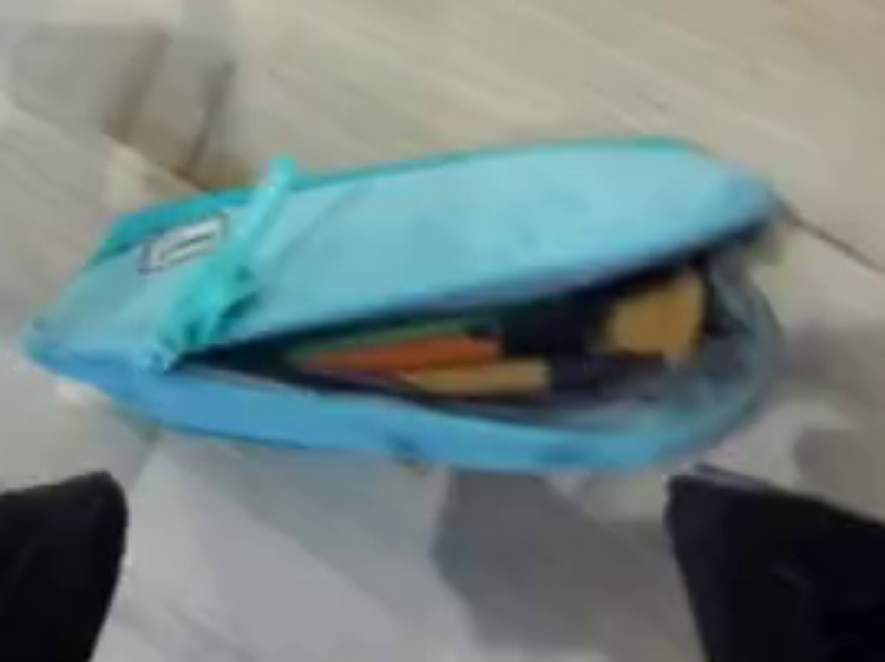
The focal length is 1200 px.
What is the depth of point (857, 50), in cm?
37.5
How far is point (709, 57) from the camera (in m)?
0.39
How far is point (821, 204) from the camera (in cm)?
37.9
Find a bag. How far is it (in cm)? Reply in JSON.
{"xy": [558, 253], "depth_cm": 31.9}
